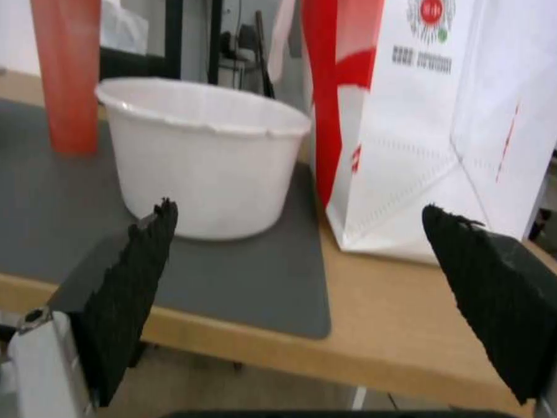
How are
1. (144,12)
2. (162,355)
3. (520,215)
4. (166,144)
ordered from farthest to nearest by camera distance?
(162,355)
(144,12)
(520,215)
(166,144)

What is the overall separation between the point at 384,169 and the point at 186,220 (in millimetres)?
198

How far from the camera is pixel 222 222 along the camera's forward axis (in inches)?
11.56

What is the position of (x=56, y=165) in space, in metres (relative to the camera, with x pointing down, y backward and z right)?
(-0.044, -0.405, -0.301)

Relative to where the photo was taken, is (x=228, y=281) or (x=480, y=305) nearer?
(x=480, y=305)

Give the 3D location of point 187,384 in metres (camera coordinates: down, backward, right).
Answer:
(0.517, -1.172, -0.359)

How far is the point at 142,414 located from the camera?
104.7 centimetres

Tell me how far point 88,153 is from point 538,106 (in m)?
0.56

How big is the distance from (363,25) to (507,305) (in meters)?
0.25

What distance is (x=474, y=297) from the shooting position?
0.10 m

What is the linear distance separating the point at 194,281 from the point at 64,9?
1.022 feet

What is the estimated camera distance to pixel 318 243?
0.35 m

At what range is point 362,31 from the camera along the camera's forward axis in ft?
0.94

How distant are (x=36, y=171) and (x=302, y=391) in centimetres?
114.2

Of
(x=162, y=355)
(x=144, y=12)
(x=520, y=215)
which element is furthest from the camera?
(x=162, y=355)

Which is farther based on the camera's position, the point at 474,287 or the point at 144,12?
the point at 144,12

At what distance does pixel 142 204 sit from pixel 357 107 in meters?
0.22

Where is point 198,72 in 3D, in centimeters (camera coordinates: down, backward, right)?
(-47.6, -140.5, -37.4)

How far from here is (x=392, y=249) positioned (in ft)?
1.08

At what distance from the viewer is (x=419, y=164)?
0.30 metres

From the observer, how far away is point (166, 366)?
121.3 centimetres

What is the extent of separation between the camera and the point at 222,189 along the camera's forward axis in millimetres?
279

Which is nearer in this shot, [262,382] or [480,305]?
[480,305]
